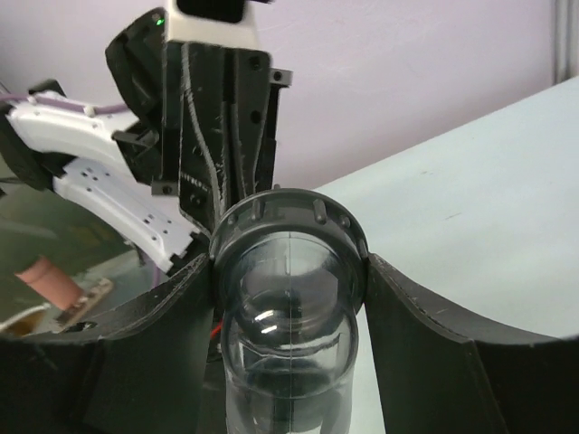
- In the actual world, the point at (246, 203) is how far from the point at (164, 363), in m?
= 0.074
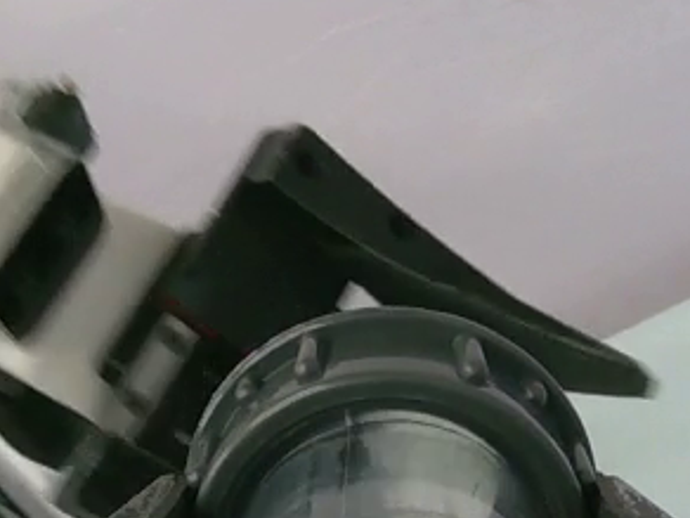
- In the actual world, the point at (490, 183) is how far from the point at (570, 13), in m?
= 0.149
